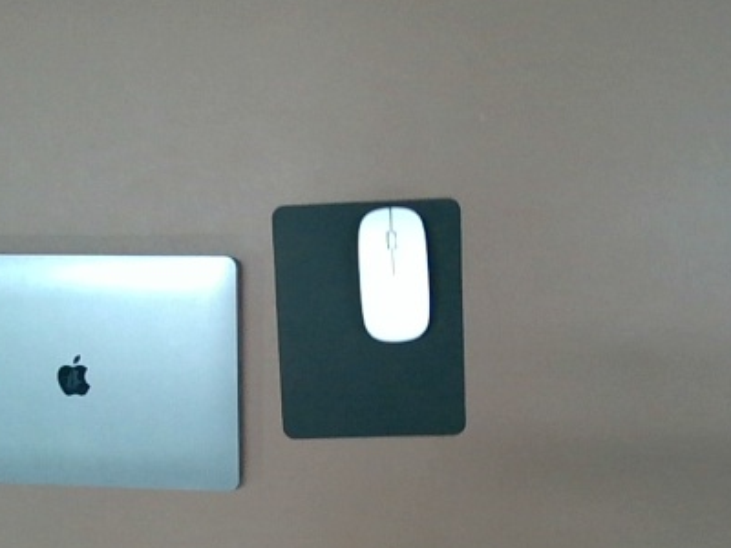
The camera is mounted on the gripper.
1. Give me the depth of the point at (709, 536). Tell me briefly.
Estimated at 61.4 centimeters.
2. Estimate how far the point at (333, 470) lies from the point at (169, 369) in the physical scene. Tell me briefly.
The distance is about 17.4 centimeters.
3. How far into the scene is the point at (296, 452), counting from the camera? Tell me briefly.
Looks like 63.1 centimeters.
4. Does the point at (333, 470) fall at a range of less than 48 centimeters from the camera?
No
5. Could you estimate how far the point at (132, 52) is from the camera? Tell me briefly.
Somewhere near 63.3 centimeters.
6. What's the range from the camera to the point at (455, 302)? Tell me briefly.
62.3 centimeters or so.
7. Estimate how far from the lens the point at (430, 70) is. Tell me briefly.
Its depth is about 62.1 centimeters.
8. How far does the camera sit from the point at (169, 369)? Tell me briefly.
That's 62.9 centimeters.
